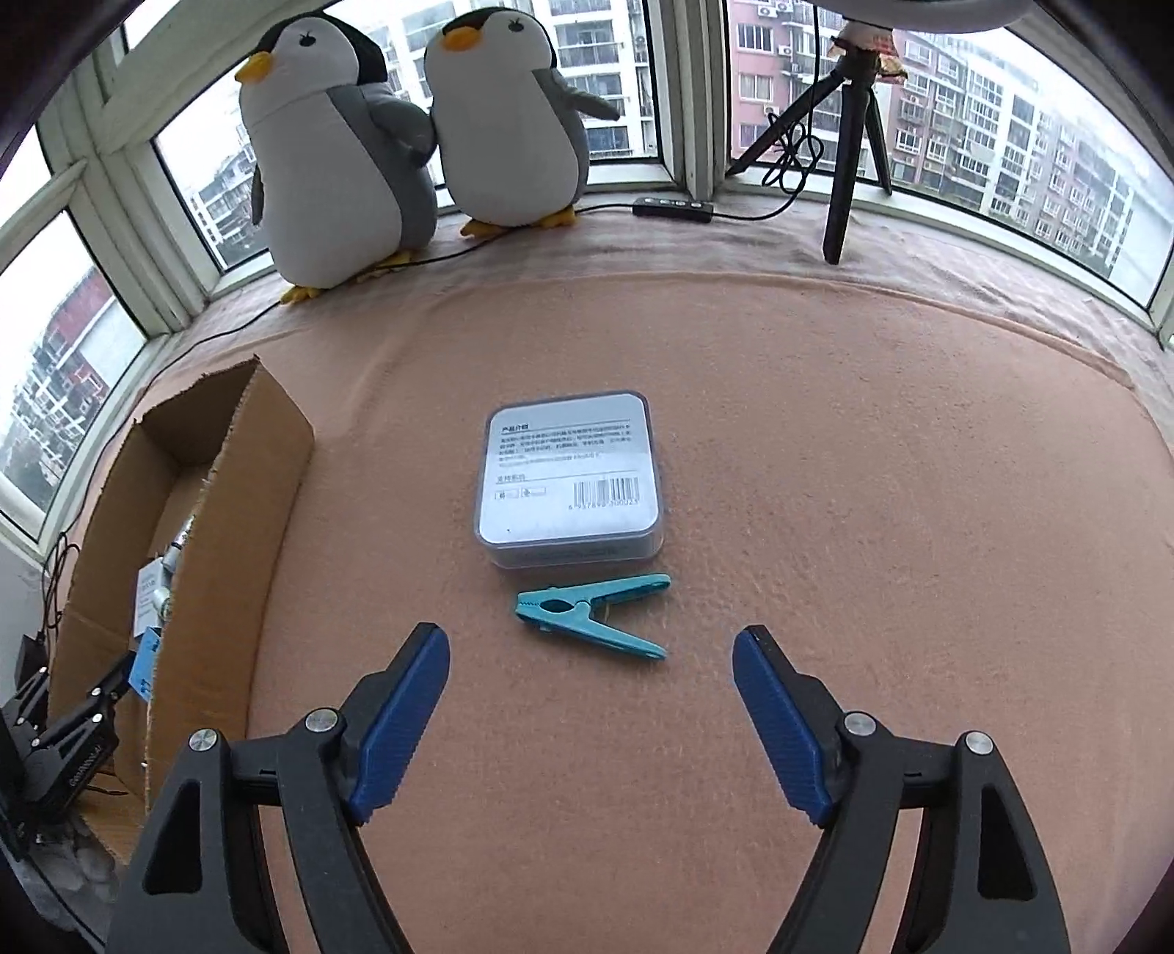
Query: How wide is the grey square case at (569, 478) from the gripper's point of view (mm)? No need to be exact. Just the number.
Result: 69
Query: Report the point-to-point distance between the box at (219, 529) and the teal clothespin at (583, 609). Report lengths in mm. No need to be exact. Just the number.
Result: 161
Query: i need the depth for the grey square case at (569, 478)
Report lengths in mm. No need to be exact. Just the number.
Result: 168
